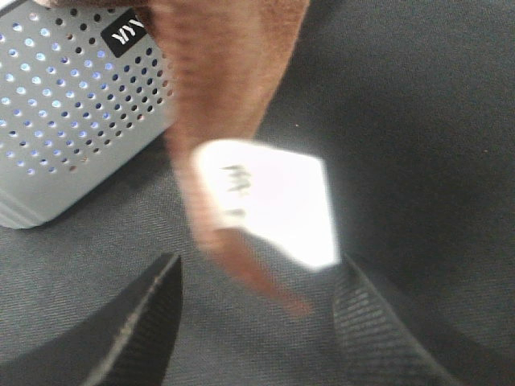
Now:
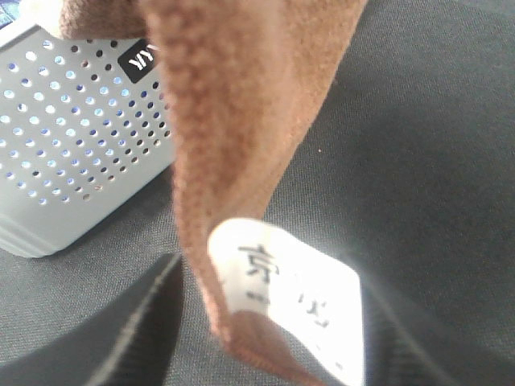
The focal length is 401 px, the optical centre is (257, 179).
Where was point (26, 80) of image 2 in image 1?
[13, 51]
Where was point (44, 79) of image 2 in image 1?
[31, 50]
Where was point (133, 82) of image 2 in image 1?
[117, 56]
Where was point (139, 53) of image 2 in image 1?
[122, 28]
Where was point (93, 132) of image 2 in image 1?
[78, 104]
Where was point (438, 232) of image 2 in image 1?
[405, 197]
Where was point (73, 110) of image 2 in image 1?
[59, 82]
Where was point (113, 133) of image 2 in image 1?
[98, 106]
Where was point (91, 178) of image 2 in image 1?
[77, 150]
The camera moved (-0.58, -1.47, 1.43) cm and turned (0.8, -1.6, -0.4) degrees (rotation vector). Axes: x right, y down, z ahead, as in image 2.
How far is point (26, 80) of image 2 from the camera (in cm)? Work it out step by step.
Same point in image 1: (13, 51)
Lens distortion: small
With the camera's turn undone = (13, 51) rotated by (-0.8, 1.6, 0.4) degrees = (30, 58)
Disparity in y = 58 − 80 = -22 px
Pixels from centre = 58 − 179 = -121 px
Depth = (focal length × move down − pixels from centre × move ahead) ÷ disparity = (401 × (-1.47) − (-121) × 1.43) ÷ (-22) = (-589.47 − (-173.03)) ÷ (-22) = -416.44 ÷ (-22) = 18.9 cm
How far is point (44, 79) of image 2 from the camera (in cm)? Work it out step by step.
Same point in image 1: (31, 50)
Lens distortion: small
With the camera's turn undone = (31, 50) rotated by (-0.8, 1.6, 0.4) degrees = (47, 57)
Disparity in y = 57 − 79 = -22 px
Pixels from centre = 57 − 179 = -122 px
Depth = (focal length × move down − pixels from centre × move ahead) ÷ disparity = (401 × (-1.47) − (-122) × 1.43) ÷ (-22) = (-589.47 − (-174.46)) ÷ (-22) = -415.01 ÷ (-22) = 18.9 cm
